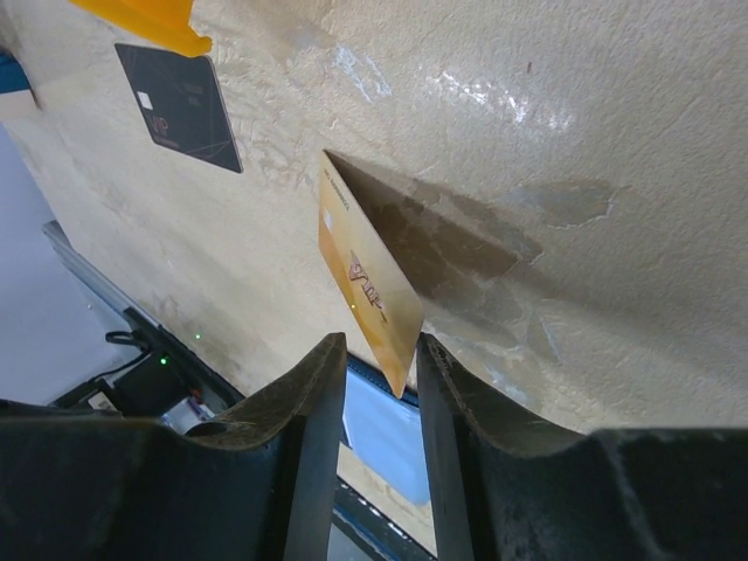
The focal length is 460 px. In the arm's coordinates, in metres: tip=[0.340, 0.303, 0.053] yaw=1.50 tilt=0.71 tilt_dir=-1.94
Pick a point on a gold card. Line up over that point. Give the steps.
Gold card: pixel (382, 300)
Spot straight below the gripper: (395, 328)
Gap right in the picture ≈ -0.008 m
Gap up in the picture ≈ 0.004 m
Picture right, in the arm's axes = (cos(yaw), sin(yaw)) = (cos(1.50), sin(1.50)) = (0.071, 0.997)
Picture up, in the arm's axes = (-sin(yaw), cos(yaw)) = (-0.997, 0.071)
Move = gap right × picture right + gap up × picture up = -0.008 × (0.071, 0.997) + 0.004 × (-0.997, 0.071) = (-0.005, -0.008) m
Goal = tip + move = (0.340, 0.303) + (-0.005, -0.008) = (0.335, 0.295) m
Distance to move = √((-0.005)² + (-0.008)²) = 0.009 m
Lined up to begin with (within 0.02 m)? 0.009 < 0.02, so yes
